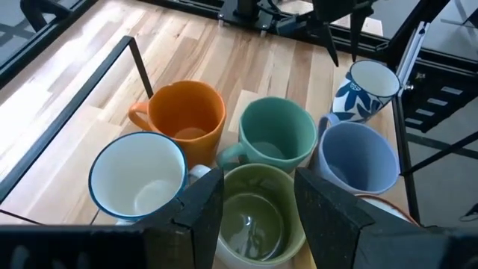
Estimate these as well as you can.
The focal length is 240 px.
[request] Told to pick the object farther left in the photo, which should the robot choose: the orange mug at (184,108) or the smooth blue-grey ceramic mug at (354,161)?
A) the smooth blue-grey ceramic mug
B) the orange mug
[reply] B) the orange mug
[request] Shove the orange mug at (184,108) away from the patterned mug at (370,86): does it go left or right in this picture?
A) right
B) left
[reply] B) left
[request] From the camera's view, if the gripper moved a little leftward, would the space between it and the smooth blue-grey ceramic mug at (354,161) get smaller or larger?
A) larger
B) smaller
[reply] A) larger
